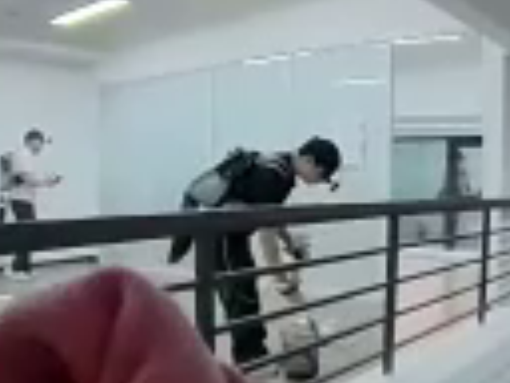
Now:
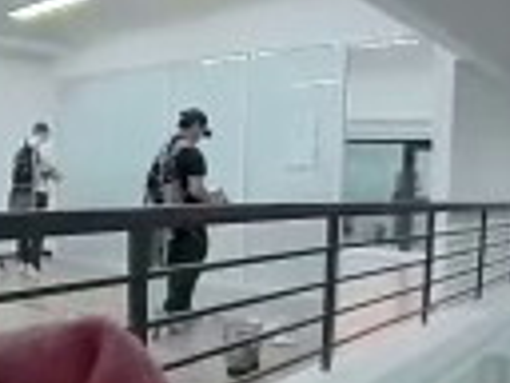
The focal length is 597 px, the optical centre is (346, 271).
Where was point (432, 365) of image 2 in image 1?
[489, 366]
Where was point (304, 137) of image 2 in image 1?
[352, 136]
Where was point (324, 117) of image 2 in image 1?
[372, 116]
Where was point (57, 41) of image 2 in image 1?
[99, 47]
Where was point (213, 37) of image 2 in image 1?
[257, 38]
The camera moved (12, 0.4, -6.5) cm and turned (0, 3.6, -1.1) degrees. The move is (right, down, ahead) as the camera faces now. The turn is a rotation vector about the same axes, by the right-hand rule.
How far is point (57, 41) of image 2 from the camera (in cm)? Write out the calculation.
In image 1: (99, 47)
Lens distortion: too large to triangulate
Estimated depth ≈ 676.7 cm
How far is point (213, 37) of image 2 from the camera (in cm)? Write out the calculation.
In image 1: (257, 38)
Lens distortion: too large to triangulate
Estimated depth ≈ 576.3 cm
